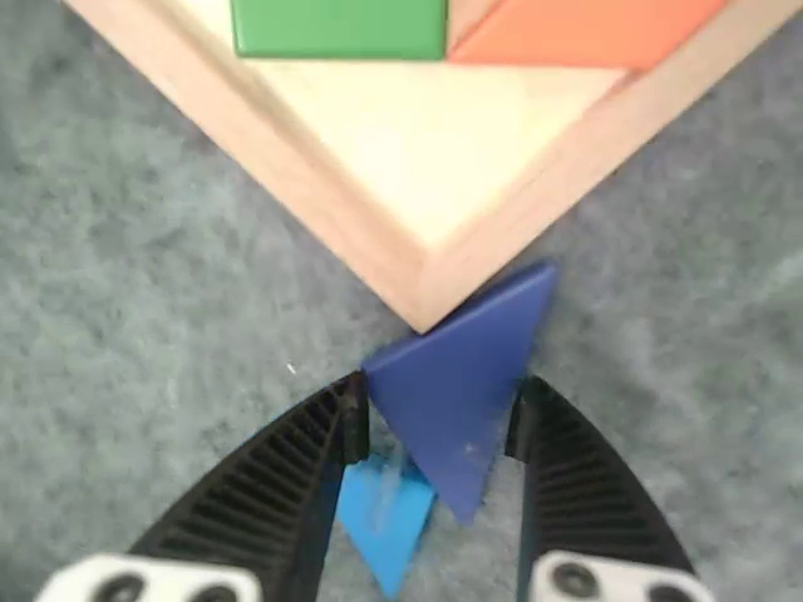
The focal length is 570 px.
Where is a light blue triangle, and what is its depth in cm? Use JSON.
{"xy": [383, 514], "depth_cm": 13.5}
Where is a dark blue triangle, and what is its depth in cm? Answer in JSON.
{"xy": [458, 378], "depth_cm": 12.1}
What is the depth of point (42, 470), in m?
0.14
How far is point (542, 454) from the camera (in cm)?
9.9
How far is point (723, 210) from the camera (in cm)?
11.5
